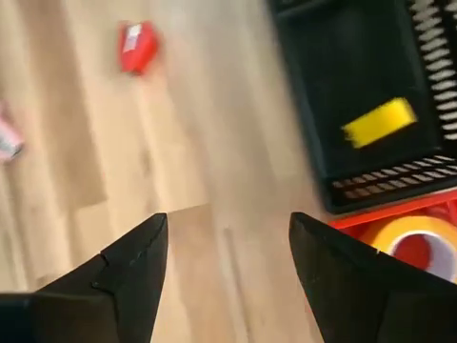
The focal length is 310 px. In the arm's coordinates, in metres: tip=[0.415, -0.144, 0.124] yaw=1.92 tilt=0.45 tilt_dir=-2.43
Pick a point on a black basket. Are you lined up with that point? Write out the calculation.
Black basket: at (374, 50)
Where the gripper would land: (244, 205)
Offset right in the image: about 0.093 m
Offset up in the image: about 0.112 m
Image right, in the arm's axes = (cos(yaw), sin(yaw)) = (cos(1.92), sin(1.92)) = (-0.342, 0.940)
Image up, in the arm's axes = (-sin(yaw), cos(yaw)) = (-0.940, -0.342)
Move = offset right * image right + offset up * image up = 0.093 * (-0.342, 0.940) + 0.112 * (-0.940, -0.342) = (-0.137, 0.049) m
New position = tip + move = (0.415, -0.144) + (-0.137, 0.049) = (0.278, -0.095) m
Distance to move = sqrt((-0.137)^2 + 0.049^2) = 0.145 m
Lined up (within 0.02 m)? 0.145 >= 0.02, so no
